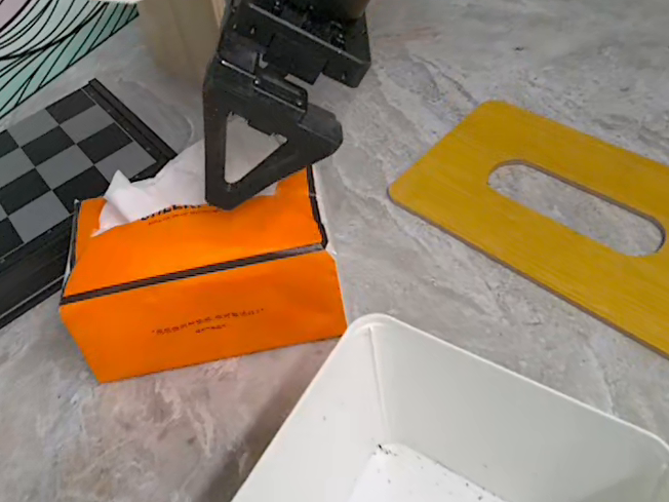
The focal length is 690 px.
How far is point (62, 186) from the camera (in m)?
0.509
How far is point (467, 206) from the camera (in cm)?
46.3
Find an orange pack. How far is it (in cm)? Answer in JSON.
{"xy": [193, 286], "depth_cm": 38.2}
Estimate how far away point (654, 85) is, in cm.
51.1
